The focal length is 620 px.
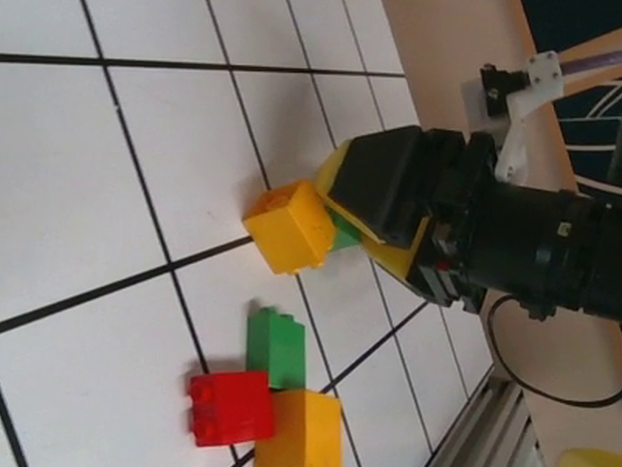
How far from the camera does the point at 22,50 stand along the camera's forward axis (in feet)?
0.800

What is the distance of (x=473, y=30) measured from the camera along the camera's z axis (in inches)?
24.60

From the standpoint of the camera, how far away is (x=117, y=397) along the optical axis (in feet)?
0.787

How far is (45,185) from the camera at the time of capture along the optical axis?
23.7cm

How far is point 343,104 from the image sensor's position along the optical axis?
0.484 meters

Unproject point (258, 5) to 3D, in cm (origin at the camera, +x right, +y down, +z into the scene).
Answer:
(-3.6, -15.2, 41.3)

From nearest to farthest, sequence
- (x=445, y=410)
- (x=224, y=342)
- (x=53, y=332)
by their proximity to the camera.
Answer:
1. (x=53, y=332)
2. (x=224, y=342)
3. (x=445, y=410)

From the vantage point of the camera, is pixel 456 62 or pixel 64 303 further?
pixel 456 62

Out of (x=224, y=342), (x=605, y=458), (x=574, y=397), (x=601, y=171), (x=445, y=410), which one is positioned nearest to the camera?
(x=605, y=458)

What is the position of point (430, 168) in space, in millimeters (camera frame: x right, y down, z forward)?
(61, -33, 322)

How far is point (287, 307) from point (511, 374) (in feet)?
1.257

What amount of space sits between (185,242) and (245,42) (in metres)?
0.156

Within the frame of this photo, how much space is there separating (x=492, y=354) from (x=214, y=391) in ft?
1.452

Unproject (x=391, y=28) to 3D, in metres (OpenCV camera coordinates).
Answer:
(0.083, -0.214, 0.657)

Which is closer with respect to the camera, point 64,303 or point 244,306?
point 64,303

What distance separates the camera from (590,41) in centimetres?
58.7

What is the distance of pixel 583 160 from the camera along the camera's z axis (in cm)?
60.6

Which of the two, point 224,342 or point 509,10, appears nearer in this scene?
point 224,342

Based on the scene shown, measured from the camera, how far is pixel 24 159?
0.760ft

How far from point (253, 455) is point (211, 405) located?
0.153 ft

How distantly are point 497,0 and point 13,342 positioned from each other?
0.560m

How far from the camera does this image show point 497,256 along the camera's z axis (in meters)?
0.309

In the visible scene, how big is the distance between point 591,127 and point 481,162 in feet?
1.141
